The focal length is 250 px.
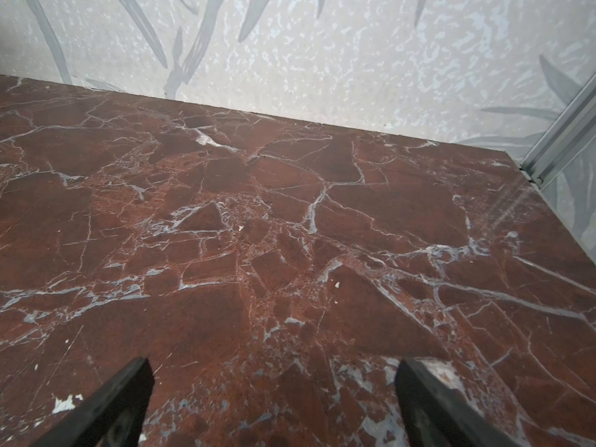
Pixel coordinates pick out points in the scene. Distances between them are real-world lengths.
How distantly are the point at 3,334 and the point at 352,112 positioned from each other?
0.464 m

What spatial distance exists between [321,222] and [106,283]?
0.199m

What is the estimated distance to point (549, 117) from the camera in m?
0.403

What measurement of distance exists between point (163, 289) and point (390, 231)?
0.723 ft

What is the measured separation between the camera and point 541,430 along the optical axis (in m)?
0.172

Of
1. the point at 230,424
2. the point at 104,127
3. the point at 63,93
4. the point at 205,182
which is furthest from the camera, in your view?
the point at 63,93

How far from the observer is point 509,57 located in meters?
0.364

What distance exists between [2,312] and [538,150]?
651mm

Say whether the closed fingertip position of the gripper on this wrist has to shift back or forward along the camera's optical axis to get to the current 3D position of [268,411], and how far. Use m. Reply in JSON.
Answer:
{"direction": "forward", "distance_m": 0.057}

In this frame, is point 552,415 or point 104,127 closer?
point 552,415

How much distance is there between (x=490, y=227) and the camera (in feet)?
0.966

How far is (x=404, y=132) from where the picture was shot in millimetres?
435

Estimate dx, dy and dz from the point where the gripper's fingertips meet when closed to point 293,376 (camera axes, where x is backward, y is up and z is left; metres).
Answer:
(-0.072, -0.043, -0.006)

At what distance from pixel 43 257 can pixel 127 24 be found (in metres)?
0.368

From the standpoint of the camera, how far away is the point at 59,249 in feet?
0.652

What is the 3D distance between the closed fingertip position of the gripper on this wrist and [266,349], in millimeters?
87

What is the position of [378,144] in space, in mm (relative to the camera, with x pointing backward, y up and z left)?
(-386, 108, -115)

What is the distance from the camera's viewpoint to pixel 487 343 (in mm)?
204

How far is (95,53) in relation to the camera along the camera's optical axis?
15.59 inches

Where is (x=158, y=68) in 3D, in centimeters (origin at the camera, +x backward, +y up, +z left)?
(-40.3, 24.4, 23.8)

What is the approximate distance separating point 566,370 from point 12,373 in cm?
37.5

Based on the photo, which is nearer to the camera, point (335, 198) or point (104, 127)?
point (335, 198)

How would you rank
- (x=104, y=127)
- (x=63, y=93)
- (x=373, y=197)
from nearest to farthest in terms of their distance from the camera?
1. (x=373, y=197)
2. (x=104, y=127)
3. (x=63, y=93)

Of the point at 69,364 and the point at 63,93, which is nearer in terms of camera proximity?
the point at 69,364

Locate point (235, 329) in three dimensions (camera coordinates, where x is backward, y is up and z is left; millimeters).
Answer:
(-180, -72, 47)

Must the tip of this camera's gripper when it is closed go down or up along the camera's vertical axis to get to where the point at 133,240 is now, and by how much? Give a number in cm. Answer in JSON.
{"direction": "up", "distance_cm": 3.7}

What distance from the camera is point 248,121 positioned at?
1.277 ft
